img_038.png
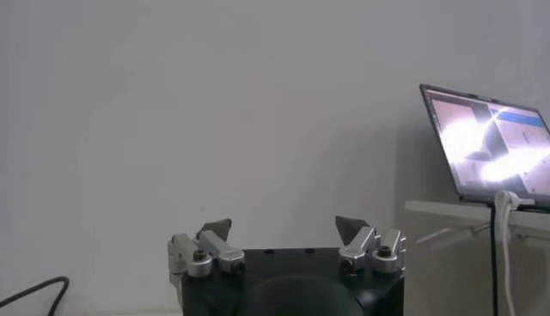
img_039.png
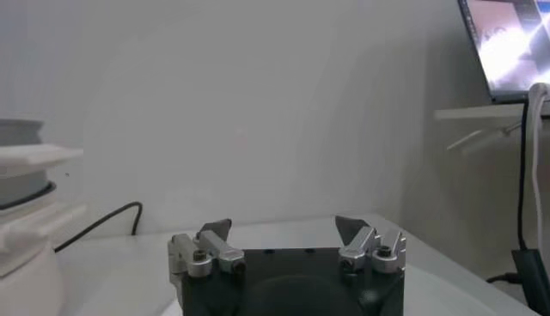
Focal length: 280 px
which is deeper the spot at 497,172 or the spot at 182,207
The spot at 497,172.

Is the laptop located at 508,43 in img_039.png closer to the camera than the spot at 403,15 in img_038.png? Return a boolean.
True

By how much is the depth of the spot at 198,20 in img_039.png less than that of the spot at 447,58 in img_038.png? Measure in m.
0.167 m.

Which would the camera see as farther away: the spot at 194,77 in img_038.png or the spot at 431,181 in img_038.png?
The spot at 431,181 in img_038.png.

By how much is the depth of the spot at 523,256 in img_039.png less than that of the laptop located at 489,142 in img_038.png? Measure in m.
0.231 m.

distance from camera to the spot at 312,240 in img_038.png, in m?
0.569 m.

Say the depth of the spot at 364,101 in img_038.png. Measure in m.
0.617 m.

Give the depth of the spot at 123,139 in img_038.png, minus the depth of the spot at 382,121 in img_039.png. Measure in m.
-0.123 m.

